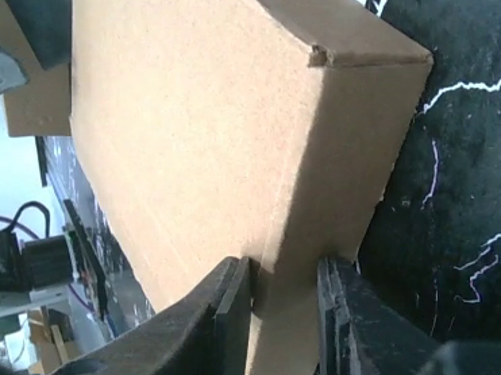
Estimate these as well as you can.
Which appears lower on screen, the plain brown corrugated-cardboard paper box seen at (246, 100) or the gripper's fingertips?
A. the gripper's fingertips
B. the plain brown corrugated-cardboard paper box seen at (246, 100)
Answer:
A. the gripper's fingertips
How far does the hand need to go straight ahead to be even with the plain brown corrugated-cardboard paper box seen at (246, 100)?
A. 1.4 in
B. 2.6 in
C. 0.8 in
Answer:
C. 0.8 in
